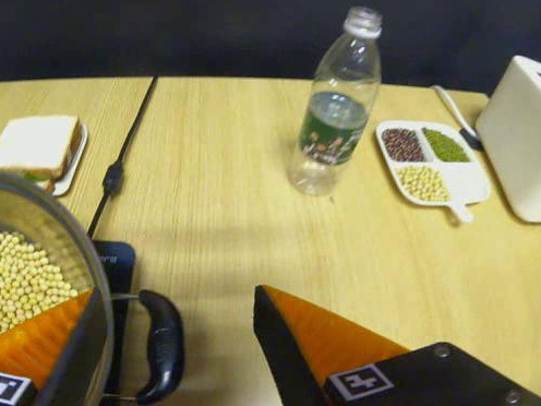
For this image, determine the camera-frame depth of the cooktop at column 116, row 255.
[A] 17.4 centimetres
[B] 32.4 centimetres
B
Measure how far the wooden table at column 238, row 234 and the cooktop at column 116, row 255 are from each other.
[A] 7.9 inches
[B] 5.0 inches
B
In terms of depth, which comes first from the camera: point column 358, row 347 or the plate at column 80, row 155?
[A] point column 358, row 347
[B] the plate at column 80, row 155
A
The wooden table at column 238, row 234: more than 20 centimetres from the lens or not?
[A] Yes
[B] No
A
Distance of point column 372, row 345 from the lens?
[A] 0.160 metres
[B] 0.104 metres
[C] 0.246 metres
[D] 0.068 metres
B
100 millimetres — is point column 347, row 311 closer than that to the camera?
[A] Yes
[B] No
B
